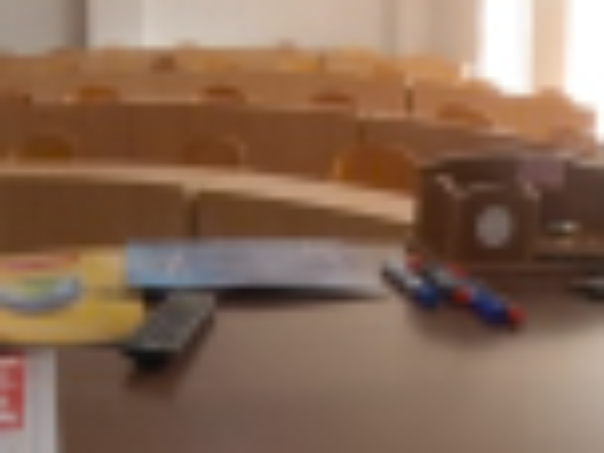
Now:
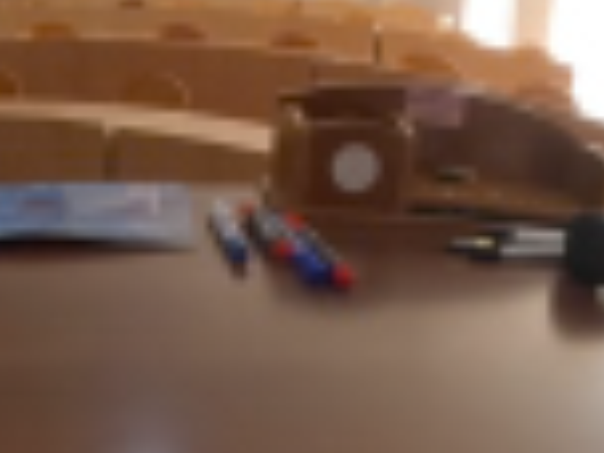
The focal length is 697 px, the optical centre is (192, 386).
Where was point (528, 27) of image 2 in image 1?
[545, 71]
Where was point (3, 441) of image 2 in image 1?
[345, 442]
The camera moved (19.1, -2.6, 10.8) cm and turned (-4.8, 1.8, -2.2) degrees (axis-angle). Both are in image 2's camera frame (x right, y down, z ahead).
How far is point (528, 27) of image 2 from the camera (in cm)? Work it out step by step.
Match in image 1: (545, 71)
Lens distortion: too large to triangulate
Depth: about 482.2 cm
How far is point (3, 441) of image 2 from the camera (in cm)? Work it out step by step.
Match in image 1: (345, 442)
Lens distortion: small
Without the rotation = (345, 442) rotated by (4.8, -1.8, 2.2) degrees = (321, 389)
Shift in x = 321 - 3 = 318 px
Pixels from centre = 321 - 192 = 129 px
Depth = (focal length * move right - pixels from centre * move ahead) / shift = (697 * 19.1 - 129 * 10.8) / 318 = (13312.7 - 1393.2) / 318 = 11919.5 / 318 = 37.5 cm
